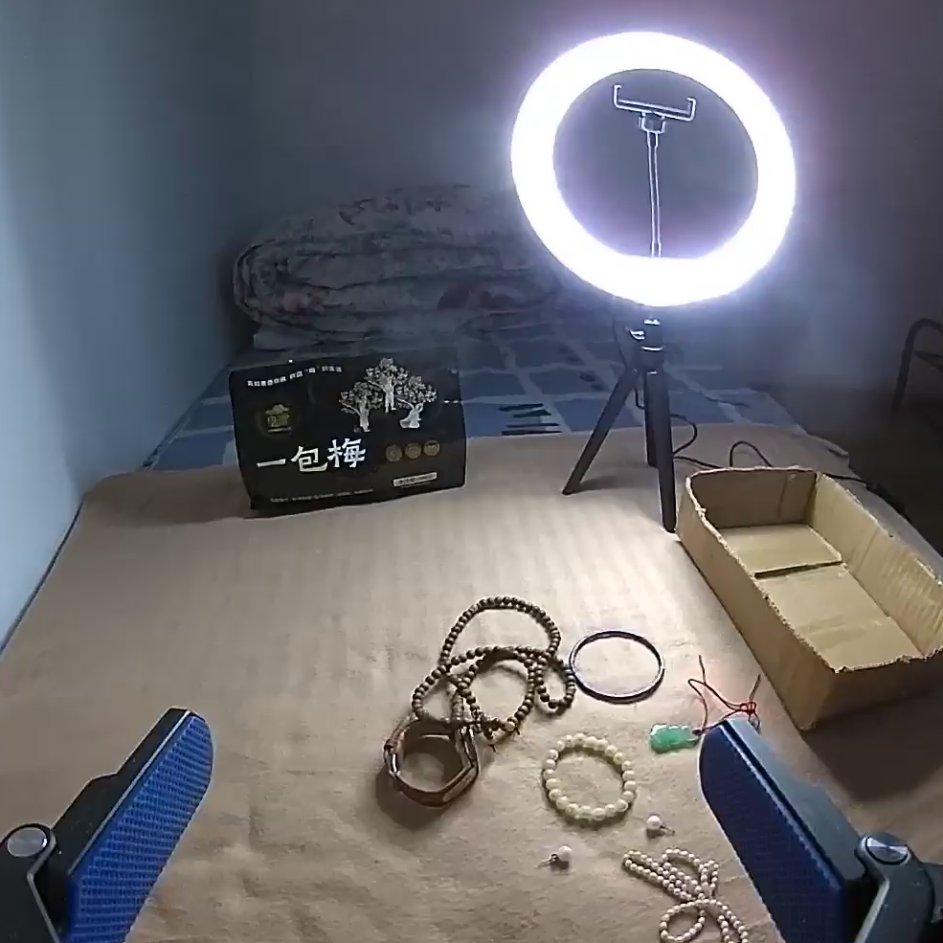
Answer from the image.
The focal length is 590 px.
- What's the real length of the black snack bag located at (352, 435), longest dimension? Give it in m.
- Probably 0.237 m.
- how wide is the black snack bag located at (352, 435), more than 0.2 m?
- nope
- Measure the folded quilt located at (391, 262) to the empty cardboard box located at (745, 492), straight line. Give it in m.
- Looks like 0.917 m.
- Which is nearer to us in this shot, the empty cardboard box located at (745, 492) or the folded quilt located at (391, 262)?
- The empty cardboard box is nearer.
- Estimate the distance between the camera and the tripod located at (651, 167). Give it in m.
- Roughly 0.408 m from the viewpoint.
